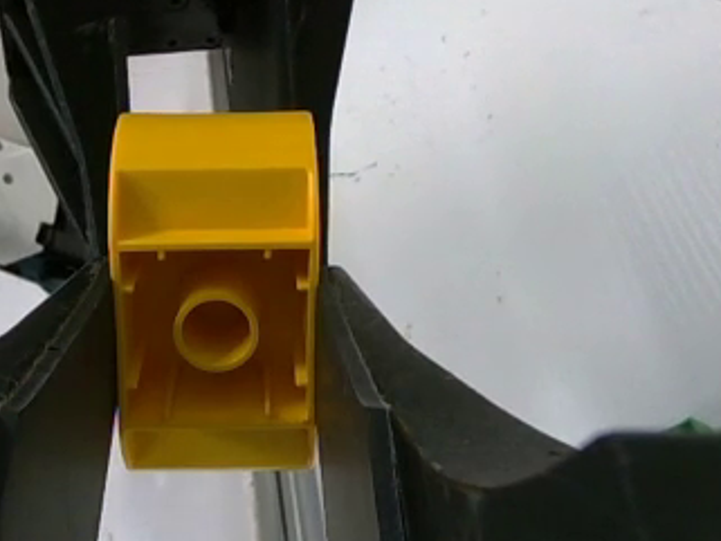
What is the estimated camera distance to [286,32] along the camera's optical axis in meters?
0.164

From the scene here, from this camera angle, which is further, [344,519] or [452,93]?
[452,93]

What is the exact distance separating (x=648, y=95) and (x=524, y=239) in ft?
0.312

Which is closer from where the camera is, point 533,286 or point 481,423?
point 481,423

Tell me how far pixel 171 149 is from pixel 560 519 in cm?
10.4

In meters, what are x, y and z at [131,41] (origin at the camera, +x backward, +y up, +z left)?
(-0.171, 0.046, 0.046)

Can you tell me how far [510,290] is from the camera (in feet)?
1.558

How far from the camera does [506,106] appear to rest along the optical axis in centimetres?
51.3

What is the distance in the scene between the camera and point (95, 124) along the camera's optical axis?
16.8 centimetres

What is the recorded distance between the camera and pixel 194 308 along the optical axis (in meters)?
0.142

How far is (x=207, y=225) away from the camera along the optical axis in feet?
0.437

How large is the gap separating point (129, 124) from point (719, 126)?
1.169ft

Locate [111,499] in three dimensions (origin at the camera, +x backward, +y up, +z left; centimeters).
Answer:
(-64.2, -16.5, 18.1)

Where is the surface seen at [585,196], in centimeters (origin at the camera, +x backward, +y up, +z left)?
(-46.2, 3.9, -11.3)

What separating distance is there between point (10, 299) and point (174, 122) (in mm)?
780

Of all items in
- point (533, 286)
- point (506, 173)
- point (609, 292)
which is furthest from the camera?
point (506, 173)

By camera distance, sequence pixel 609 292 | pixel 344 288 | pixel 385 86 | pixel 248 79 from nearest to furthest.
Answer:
1. pixel 344 288
2. pixel 248 79
3. pixel 609 292
4. pixel 385 86

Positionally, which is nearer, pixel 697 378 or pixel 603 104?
pixel 697 378

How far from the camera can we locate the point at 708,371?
39.9 cm

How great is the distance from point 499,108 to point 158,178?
0.408 m

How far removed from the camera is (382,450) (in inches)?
3.01

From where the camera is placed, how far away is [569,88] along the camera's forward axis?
488 mm

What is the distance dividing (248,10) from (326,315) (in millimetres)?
83
